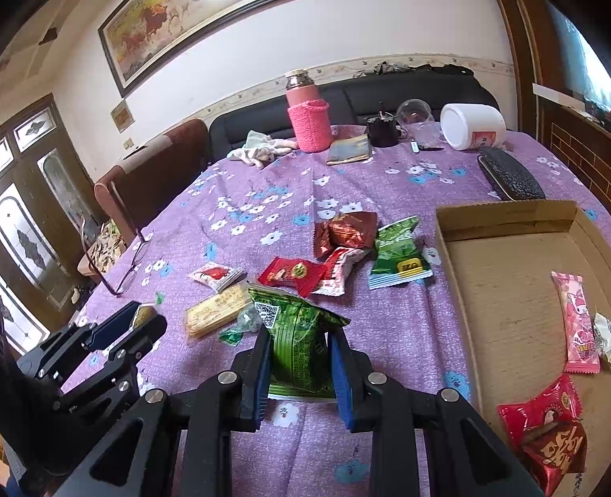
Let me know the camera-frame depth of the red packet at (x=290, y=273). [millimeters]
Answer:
about 206 millimeters
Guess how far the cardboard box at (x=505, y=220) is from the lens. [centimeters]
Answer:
about 17.9 centimeters
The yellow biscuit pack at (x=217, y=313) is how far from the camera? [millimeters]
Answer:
about 213 millimeters
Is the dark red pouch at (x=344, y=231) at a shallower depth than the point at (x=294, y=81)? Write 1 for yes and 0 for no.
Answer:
1
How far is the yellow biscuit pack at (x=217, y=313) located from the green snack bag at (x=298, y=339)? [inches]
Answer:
about 5.6 inches
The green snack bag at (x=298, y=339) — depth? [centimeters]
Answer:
about 9.7 centimeters
